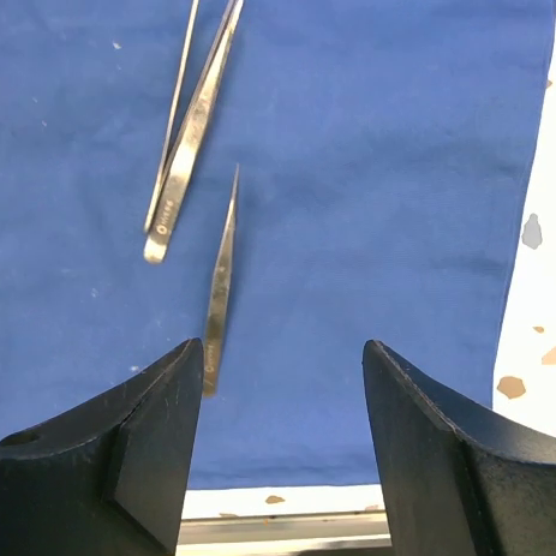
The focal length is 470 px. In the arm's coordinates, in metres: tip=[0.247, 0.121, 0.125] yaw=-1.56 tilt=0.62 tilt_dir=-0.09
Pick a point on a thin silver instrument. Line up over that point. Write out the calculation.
Thin silver instrument: pixel (222, 273)
Where the gripper would land: (269, 276)
Gap right in the picture ≈ -0.025 m
Gap up in the picture ≈ 0.002 m
Picture right, in the arm's axes = (cos(yaw), sin(yaw)) = (cos(-1.56), sin(-1.56)) = (0.011, -1.000)
Picture up, in the arm's axes = (-sin(yaw), cos(yaw)) = (1.000, 0.011)
Move = gap right × picture right + gap up × picture up = -0.025 × (0.011, -1.000) + 0.002 × (1.000, 0.011) = (0.002, 0.025) m
Target = tip + move = (0.247, 0.121) + (0.002, 0.025) = (0.249, 0.146) m
Length of the move = √(0.002² + 0.025²) = 0.025 m
Lined up before moving (within 0.02 m)? 0.025 ≥ 0.02, so no
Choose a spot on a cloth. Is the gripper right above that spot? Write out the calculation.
Cloth: pixel (377, 123)
Where the gripper would land: (269, 276)
Gap right in the picture ≈ 0.054 m
Gap up in the picture ≈ 0.078 m
Picture right, in the arm's axes = (cos(yaw), sin(yaw)) = (cos(-1.56), sin(-1.56)) = (0.011, -1.000)
Picture up, in the arm's axes = (-sin(yaw), cos(yaw)) = (1.000, 0.011)
Move = gap right × picture right + gap up × picture up = 0.054 × (0.011, -1.000) + 0.078 × (1.000, 0.011) = (0.079, -0.053) m
Target = tip + move = (0.247, 0.121) + (0.079, -0.053) = (0.326, 0.068) m
Length of the move = √(0.079² + (-0.053)²) = 0.095 m
Lined up (within 0.02 m)? 0.095 ≥ 0.02, so no
